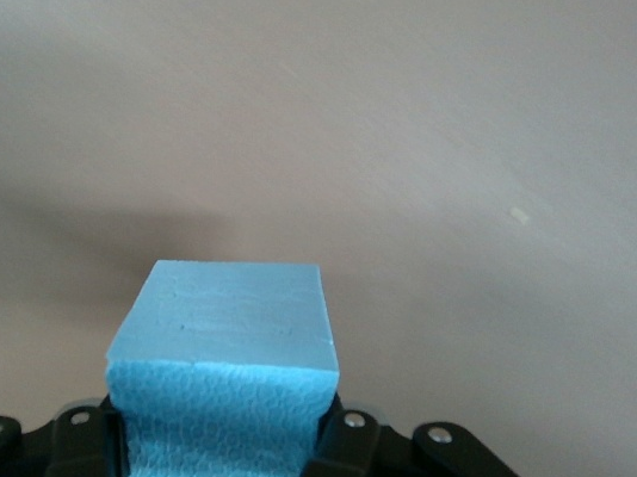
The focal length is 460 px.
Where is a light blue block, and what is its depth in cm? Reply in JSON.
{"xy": [222, 360], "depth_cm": 11.0}
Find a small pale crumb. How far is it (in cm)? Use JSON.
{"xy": [515, 211], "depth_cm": 25.1}
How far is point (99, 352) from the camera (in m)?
0.253
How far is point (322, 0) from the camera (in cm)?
22.3
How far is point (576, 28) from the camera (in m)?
0.233
